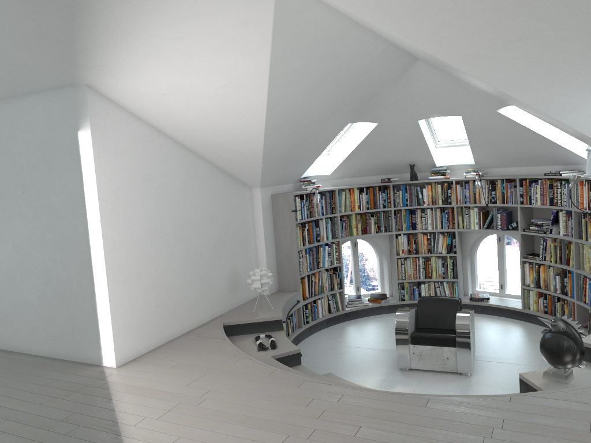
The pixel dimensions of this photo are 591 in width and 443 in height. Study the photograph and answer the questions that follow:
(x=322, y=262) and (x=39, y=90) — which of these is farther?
(x=322, y=262)

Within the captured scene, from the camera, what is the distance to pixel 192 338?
5.44m

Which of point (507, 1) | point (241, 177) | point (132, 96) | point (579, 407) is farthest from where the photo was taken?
point (241, 177)

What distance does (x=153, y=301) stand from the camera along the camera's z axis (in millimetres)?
5216

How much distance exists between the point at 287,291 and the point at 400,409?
3.69 metres

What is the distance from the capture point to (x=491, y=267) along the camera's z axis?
2864 cm

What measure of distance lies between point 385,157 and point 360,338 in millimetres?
2708

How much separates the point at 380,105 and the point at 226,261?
2782 mm

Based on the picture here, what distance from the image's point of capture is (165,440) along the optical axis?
134 inches

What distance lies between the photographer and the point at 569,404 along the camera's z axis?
3.48 metres

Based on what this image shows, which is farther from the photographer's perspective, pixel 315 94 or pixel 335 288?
pixel 335 288

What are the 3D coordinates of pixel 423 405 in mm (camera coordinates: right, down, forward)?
(909, 1409, 3620)

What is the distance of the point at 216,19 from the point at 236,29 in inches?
6.2

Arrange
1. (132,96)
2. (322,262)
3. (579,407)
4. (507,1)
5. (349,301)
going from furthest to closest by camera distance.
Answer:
(349,301) → (322,262) → (132,96) → (579,407) → (507,1)

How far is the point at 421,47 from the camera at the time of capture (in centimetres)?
347

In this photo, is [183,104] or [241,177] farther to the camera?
[241,177]

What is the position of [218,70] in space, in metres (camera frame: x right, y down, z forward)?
(-0.61, -1.08, 4.07)

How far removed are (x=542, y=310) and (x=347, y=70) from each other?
14.6 feet

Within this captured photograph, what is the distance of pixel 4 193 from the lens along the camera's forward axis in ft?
17.2

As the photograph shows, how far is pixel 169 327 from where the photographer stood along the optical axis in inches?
213

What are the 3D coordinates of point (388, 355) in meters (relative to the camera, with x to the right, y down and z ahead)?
(1.16, 1.86, 6.36)

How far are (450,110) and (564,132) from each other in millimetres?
1456

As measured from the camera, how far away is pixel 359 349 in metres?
6.64
